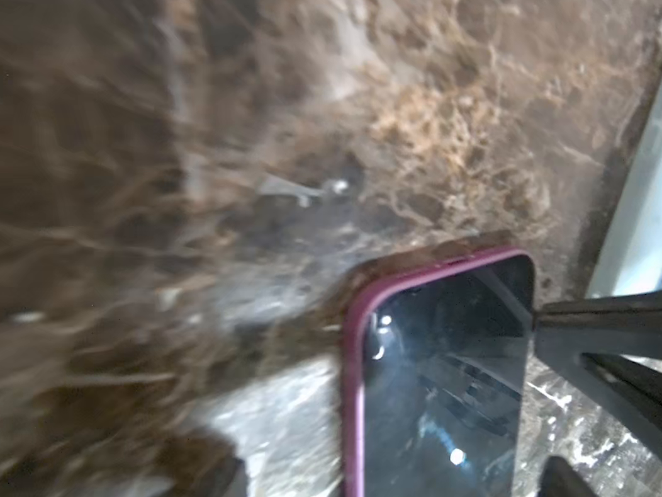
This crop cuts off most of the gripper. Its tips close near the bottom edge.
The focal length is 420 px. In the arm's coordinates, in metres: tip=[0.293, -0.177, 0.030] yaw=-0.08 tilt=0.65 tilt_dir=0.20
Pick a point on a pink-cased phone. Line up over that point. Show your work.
Pink-cased phone: pixel (393, 284)
Spot straight below the gripper: (337, 428)
Error right in the image ≈ 0.015 m
Error up in the image ≈ 0.035 m
Image right, in the arm's axes = (cos(yaw), sin(yaw)) = (cos(-0.08), sin(-0.08)) = (0.997, -0.080)
Image up, in the arm's axes = (-sin(yaw), cos(yaw)) = (0.080, 0.997)
Move = error right × image right + error up × image up = 0.015 × (0.997, -0.080) + 0.035 × (0.080, 0.997) = (0.018, 0.034) m
New position = tip + move = (0.293, -0.177) + (0.018, 0.034) = (0.311, -0.143) m
Distance to move = √(0.018² + 0.034²) = 0.038 m
Lined up already (within 0.02 m)? 0.038 ≥ 0.02, so no
